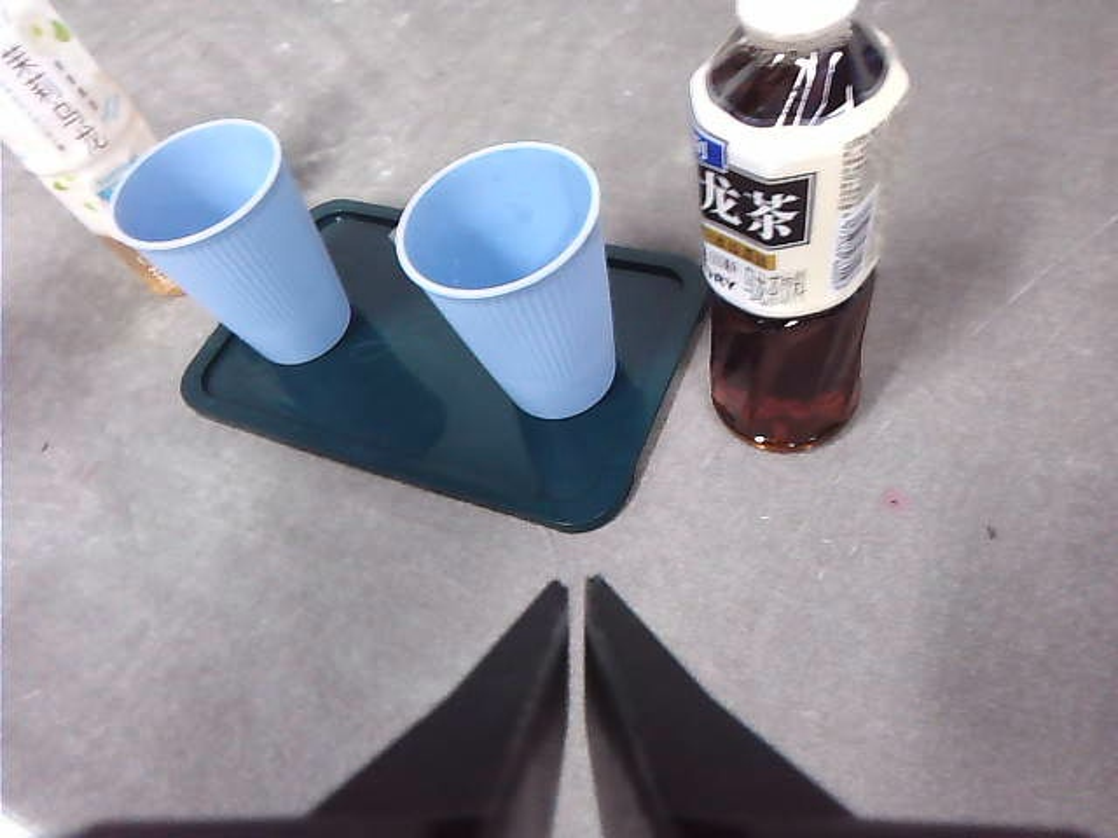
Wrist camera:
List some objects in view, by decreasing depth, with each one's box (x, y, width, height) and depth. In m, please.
dark green tray: [182, 201, 524, 330], 0.409 m
blue cup: [112, 119, 239, 246], 0.407 m
white patterned bottle: [0, 0, 180, 295], 0.390 m
blue cup: [395, 141, 222, 278], 0.366 m
brown tea bottle: [690, 0, 218, 450], 0.220 m

